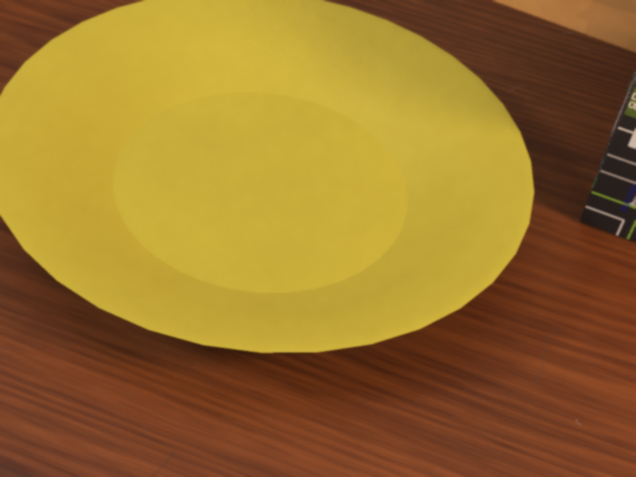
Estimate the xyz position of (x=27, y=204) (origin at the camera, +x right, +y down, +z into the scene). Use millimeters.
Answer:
(-84, -10, 302)

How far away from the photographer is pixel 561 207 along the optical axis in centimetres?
35.9

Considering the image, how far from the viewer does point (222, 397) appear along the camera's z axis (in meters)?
0.287

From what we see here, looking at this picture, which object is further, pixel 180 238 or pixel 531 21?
pixel 531 21

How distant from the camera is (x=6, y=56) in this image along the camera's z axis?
1.249ft

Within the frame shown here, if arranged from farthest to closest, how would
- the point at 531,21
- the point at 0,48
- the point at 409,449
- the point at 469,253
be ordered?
the point at 531,21 → the point at 0,48 → the point at 469,253 → the point at 409,449

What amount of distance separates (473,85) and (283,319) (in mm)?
123

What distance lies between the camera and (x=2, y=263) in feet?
1.020

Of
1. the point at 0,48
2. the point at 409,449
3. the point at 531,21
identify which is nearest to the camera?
the point at 409,449

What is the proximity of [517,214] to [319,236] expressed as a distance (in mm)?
62

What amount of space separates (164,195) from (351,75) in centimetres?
8.9

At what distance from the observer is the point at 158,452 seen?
0.892 ft

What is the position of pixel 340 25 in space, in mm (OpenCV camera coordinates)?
(8, -79, 386)

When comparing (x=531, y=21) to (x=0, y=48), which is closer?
(x=0, y=48)

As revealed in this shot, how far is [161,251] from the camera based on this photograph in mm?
316

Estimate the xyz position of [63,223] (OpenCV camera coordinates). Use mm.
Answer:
(-74, -4, 305)

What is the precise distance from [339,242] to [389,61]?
85 mm

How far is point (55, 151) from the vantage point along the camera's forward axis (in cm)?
32.9

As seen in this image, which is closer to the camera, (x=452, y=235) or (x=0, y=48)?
(x=452, y=235)

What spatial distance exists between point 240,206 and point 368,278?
5.0 centimetres

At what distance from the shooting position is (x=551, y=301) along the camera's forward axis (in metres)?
0.327

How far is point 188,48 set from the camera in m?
0.376

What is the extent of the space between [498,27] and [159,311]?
220 mm
